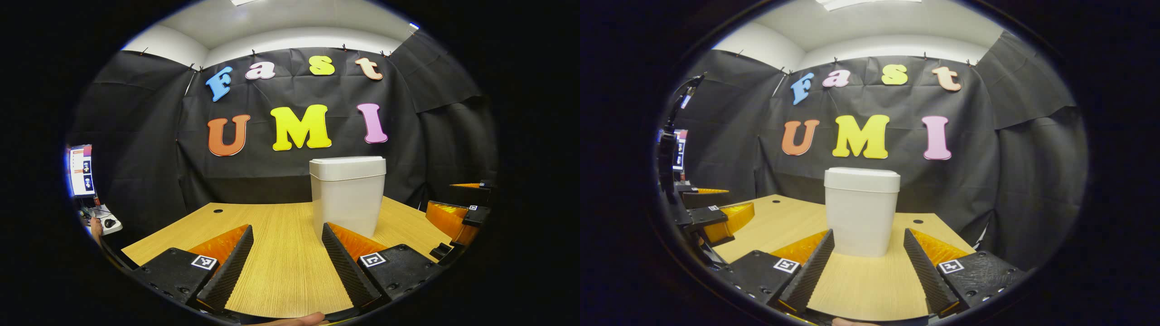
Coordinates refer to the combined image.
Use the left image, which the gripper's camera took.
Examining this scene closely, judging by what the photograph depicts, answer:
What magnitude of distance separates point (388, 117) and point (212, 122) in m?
1.158

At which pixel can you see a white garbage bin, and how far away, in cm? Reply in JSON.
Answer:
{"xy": [348, 197], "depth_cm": 31.0}

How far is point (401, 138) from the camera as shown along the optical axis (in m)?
0.693

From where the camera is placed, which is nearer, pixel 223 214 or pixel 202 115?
pixel 223 214

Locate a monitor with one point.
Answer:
[81,170]

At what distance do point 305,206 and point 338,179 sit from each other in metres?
0.455

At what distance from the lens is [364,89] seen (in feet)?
2.552

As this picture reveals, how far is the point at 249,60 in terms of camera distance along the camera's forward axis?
2.699ft

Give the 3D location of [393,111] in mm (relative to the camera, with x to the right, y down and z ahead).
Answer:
(700, -425, 702)

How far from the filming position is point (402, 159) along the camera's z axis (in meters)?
0.694

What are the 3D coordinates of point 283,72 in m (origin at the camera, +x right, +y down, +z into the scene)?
(-0.035, -0.775, 0.833)

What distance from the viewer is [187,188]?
2.734 feet

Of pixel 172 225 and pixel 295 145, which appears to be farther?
pixel 295 145

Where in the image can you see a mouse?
(109, 222)

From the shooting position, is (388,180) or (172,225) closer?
(172,225)

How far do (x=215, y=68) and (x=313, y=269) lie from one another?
1.495 metres

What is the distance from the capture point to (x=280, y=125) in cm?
82.4

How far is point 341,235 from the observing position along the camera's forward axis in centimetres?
11.6

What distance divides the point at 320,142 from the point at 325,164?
1.810ft

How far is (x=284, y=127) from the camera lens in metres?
0.824

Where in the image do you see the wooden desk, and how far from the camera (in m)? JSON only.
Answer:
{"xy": [281, 254], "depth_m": 0.329}
